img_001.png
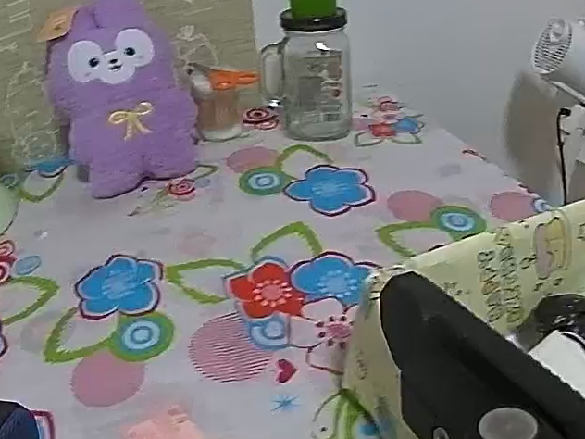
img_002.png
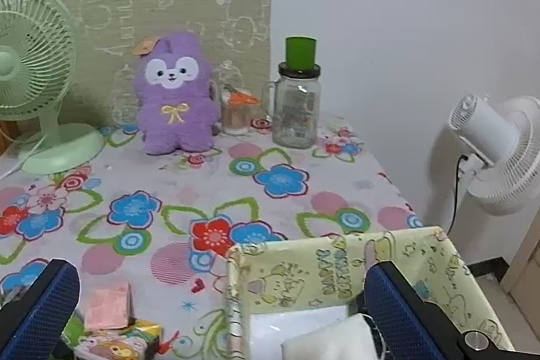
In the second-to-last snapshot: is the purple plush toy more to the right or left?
Left.
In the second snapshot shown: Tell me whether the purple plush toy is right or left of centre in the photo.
Left.
